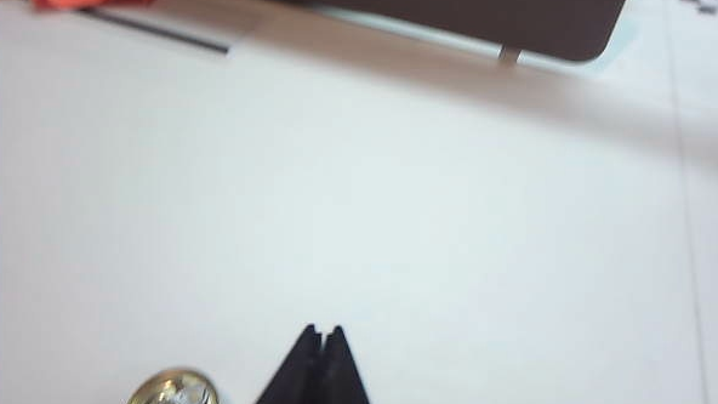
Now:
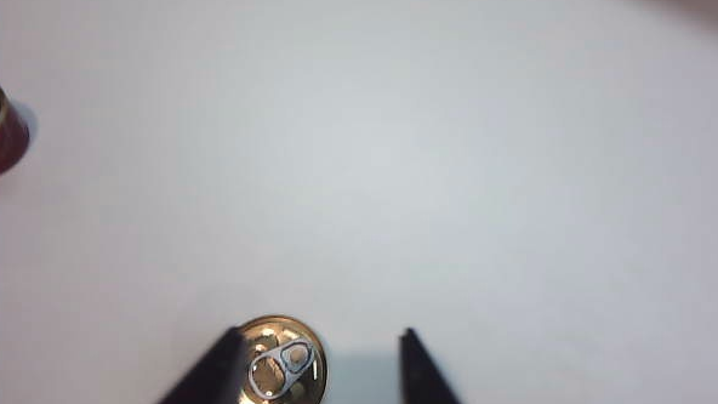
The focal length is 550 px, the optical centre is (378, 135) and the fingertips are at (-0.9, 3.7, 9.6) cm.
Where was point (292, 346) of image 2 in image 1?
[190, 389]
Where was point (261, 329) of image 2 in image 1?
[164, 382]
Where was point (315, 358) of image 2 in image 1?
[209, 397]
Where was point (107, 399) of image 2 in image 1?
out of view
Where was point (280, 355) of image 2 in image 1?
[179, 399]
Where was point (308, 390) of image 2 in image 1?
out of view
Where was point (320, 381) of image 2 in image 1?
out of view
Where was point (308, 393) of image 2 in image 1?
out of view
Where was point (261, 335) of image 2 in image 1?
[164, 387]
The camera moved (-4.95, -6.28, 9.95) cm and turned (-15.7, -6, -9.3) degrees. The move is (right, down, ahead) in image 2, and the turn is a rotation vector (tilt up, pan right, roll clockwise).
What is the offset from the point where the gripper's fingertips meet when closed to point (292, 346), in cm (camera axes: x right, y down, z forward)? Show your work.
In image 1: (190, 389)
Lens distortion: small
Corrected for the turn = (190, 389) rotated by (15.7, 6, 9.3) degrees = (241, 194)
Shift in y = 194 - 346 = -152 px
Pixels from centre = 194 - 135 = 59 px
Depth = (focal length * move down - pixels from centre * move ahead) / shift = (550 * (-6.28) - 59 * 9.95) / (-152) = (-3454 - 587.05) / (-152) = -4041.05 / (-152) = 26.6 cm
Right of the camera = (x - centre x) * depth / focal length = (292 - 378) * 26.6 / 550 = -4.2 cm
Down from the camera = (y - centre y) * depth / focal length = (346 - 135) * 26.6 / 550 = 10.2 cm
Offset = (right, down, depth) - fingertips = (-4.2, 10.2, 26.6) - (-0.9, 3.7, 9.6) = (-3.3, 6.5, 17.0) cm
Between the fingers? no
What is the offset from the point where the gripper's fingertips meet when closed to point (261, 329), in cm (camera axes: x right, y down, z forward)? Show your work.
In image 1: (164, 382)
Lens distortion: small
Corrected for the turn = (164, 382) rotated by (15.7, 6, 9.3) degrees = (219, 184)
Shift in y = 184 - 329 = -145 px
Pixels from centre = 184 - 135 = 49 px
Depth = (focal length * move down - pixels from centre * move ahead) / shift = (550 * (-6.28) - 49 * 9.95) / (-145) = (-3454 - 487.55) / (-145) = -3941.55 / (-145) = 27.2 cm
Right of the camera = (x - centre x) * depth / focal length = (261 - 378) * 27.2 / 550 = -5.8 cm
Down from the camera = (y - centre y) * depth / focal length = (329 - 135) * 27.2 / 550 = 9.6 cm
Offset = (right, down, depth) - fingertips = (-5.8, 9.6, 27.2) - (-0.9, 3.7, 9.6) = (-4.9, 5.9, 17.6) cm
Between the fingers? no
